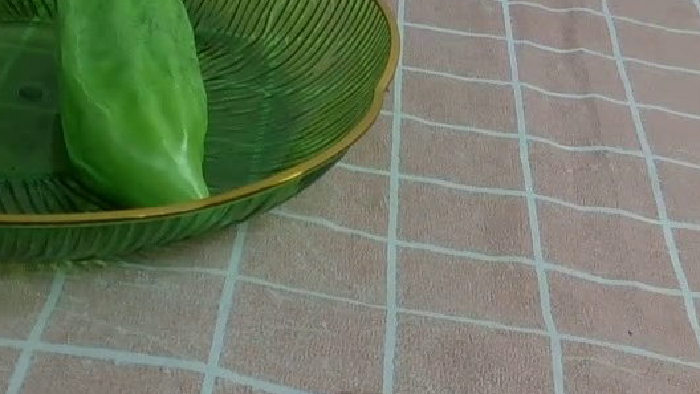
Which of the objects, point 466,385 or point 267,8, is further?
point 267,8

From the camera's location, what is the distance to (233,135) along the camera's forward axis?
417mm

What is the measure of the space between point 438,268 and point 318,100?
0.081m

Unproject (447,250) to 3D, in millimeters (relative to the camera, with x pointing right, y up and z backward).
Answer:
(31, -17, -391)

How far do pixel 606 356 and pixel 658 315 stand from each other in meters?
0.031

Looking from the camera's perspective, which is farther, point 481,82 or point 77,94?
point 481,82

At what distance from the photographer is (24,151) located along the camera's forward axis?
0.392 metres

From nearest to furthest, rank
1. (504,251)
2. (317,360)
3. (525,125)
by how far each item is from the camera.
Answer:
(317,360)
(504,251)
(525,125)

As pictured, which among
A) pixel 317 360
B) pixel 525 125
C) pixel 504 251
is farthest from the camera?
pixel 525 125

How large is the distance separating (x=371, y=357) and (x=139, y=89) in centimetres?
10.3

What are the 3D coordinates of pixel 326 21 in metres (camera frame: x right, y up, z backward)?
(-0.009, 0.066, -0.449)

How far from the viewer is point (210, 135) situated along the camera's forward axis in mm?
415

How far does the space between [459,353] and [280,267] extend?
0.196 feet

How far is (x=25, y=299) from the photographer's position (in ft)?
1.097

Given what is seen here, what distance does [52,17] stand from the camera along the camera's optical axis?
1.522 ft

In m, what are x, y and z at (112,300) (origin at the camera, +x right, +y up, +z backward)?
(-0.068, -0.029, -0.339)

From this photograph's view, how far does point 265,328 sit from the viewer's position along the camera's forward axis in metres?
0.340

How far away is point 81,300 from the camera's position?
337mm

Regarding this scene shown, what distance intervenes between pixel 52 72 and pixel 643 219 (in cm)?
21.9

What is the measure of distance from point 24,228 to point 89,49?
0.084m

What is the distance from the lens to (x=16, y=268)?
13.55 inches

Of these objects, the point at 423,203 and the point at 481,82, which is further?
the point at 481,82

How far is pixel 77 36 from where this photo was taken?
0.376 metres
